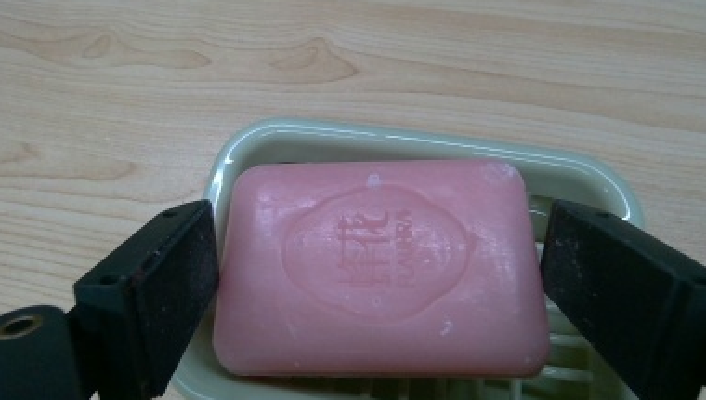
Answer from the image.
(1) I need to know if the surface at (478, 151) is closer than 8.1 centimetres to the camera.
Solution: No
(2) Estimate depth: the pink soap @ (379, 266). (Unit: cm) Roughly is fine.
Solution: 8 centimetres.
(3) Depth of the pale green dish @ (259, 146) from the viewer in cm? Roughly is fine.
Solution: About 13 centimetres.
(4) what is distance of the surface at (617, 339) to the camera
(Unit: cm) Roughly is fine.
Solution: I'd estimate 7 centimetres.
